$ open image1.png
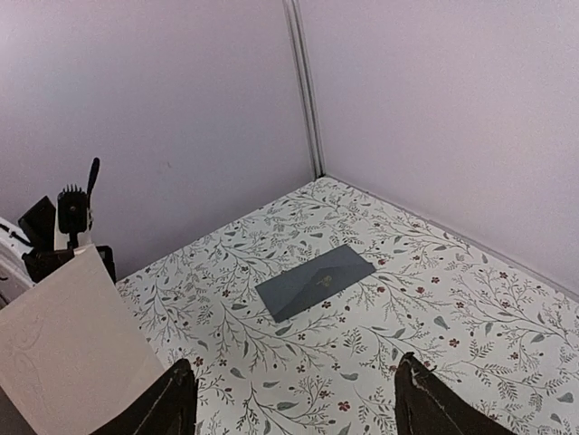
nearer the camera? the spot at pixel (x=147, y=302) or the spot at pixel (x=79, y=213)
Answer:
the spot at pixel (x=79, y=213)
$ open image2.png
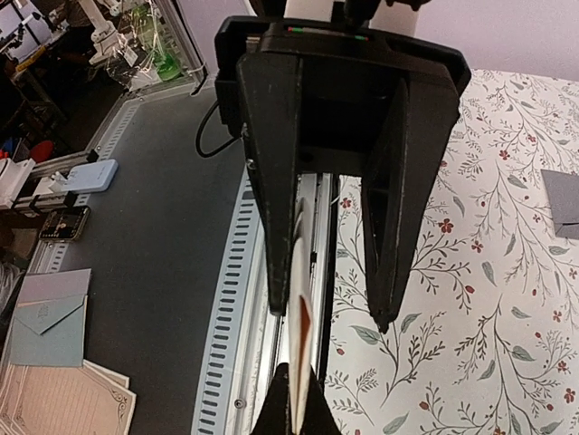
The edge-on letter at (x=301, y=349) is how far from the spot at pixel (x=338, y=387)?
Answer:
approximately 24.2 cm
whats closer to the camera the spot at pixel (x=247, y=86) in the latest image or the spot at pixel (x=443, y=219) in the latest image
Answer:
the spot at pixel (x=247, y=86) in the latest image
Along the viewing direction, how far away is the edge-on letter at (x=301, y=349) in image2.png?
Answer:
approximately 7.7 cm
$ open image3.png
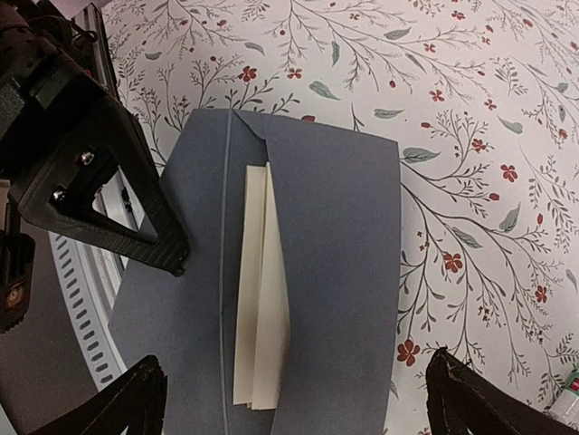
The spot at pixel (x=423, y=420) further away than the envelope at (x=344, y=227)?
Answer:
yes
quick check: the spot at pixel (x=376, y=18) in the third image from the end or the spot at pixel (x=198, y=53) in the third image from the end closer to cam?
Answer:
the spot at pixel (x=376, y=18) in the third image from the end
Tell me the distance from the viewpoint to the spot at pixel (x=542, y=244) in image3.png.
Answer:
approximately 19.5 cm
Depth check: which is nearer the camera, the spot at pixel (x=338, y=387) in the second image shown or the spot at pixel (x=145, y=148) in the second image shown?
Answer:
the spot at pixel (x=338, y=387) in the second image shown
